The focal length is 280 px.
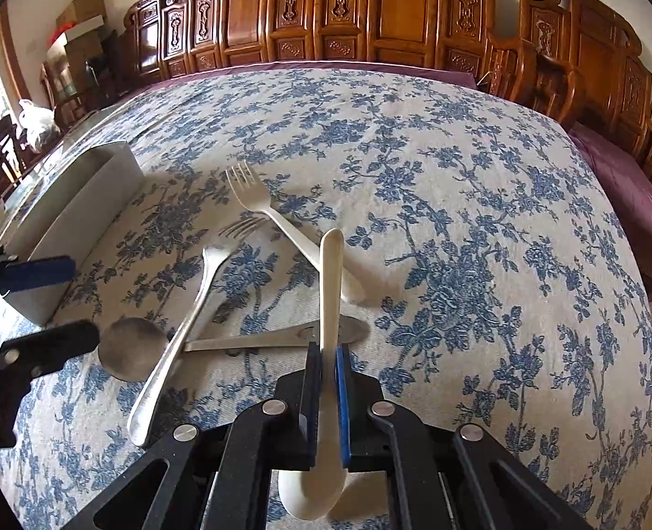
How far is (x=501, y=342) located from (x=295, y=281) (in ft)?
0.43

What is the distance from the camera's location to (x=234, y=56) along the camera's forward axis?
3.403ft

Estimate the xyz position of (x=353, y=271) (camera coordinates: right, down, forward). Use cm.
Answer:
(1.7, 0.4, 17.5)

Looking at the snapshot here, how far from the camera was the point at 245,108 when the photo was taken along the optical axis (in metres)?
0.36

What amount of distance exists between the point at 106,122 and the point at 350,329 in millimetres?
786

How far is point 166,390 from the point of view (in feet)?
0.44

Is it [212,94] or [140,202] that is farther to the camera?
[212,94]

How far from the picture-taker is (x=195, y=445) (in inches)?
2.29

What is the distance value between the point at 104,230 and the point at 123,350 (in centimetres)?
15.1

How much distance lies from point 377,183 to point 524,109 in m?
0.42

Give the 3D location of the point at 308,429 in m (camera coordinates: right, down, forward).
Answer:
(-0.005, 0.047, 0.071)

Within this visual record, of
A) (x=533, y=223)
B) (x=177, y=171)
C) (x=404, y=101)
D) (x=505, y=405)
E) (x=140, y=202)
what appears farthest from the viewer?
(x=404, y=101)

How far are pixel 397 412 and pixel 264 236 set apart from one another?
152 millimetres

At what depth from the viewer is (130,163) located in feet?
0.77

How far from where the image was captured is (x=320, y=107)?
0.33 meters

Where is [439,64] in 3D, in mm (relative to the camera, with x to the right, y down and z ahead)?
(426, -768, 821)

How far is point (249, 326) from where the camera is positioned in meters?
0.16

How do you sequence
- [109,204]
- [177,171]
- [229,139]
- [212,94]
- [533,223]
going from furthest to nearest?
[212,94], [229,139], [177,171], [109,204], [533,223]

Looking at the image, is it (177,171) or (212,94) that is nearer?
(177,171)

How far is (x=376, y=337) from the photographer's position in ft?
0.48

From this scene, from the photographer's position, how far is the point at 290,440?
6.7cm

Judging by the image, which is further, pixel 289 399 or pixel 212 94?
pixel 212 94

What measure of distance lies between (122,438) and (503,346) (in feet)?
0.77
